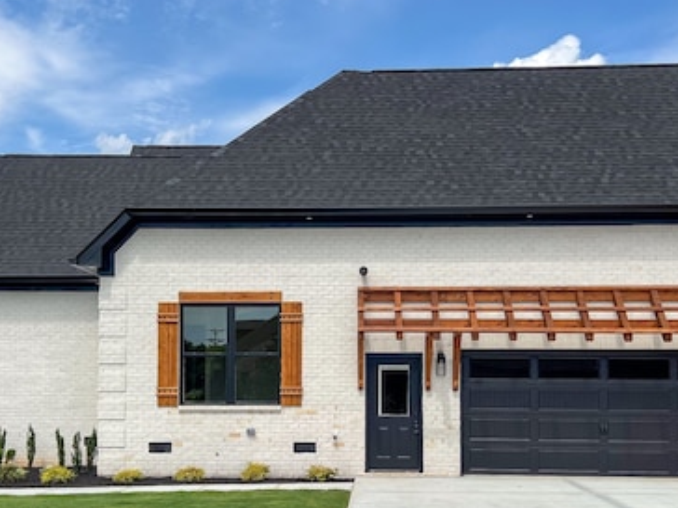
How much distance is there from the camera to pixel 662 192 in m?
16.5

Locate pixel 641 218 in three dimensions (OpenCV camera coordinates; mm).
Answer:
(6190, -718, 16428)

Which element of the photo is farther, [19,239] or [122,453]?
[19,239]

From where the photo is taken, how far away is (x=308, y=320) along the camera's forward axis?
54.4ft

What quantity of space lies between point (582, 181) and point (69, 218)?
12570 mm

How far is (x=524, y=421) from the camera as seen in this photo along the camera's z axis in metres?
16.4

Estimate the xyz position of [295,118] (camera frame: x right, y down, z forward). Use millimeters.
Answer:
(-1037, -3210, 19212)

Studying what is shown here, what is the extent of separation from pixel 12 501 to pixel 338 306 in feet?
23.4

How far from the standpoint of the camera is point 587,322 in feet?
51.4

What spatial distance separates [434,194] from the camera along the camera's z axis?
16.8m

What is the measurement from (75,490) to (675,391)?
480 inches

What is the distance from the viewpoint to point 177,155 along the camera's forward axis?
2459 cm

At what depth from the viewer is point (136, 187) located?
71.6 ft

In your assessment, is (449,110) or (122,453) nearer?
(122,453)

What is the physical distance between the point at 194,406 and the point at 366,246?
16.0 ft

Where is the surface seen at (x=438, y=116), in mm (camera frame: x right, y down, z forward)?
(2376, -3276, 19318)

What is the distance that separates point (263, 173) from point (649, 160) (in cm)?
834

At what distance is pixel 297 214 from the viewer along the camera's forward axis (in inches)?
654

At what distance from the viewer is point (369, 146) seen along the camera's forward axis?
60.2 ft

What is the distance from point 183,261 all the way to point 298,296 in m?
2.55

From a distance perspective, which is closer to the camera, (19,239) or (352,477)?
(352,477)
